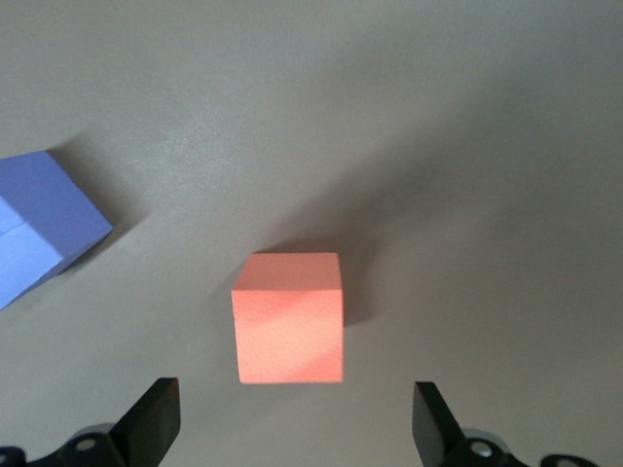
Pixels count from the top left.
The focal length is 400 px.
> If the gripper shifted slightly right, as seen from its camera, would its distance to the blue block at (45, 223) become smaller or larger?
larger
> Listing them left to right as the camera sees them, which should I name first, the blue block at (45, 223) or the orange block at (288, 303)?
the blue block
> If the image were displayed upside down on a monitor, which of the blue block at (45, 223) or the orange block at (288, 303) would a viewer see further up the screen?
the orange block
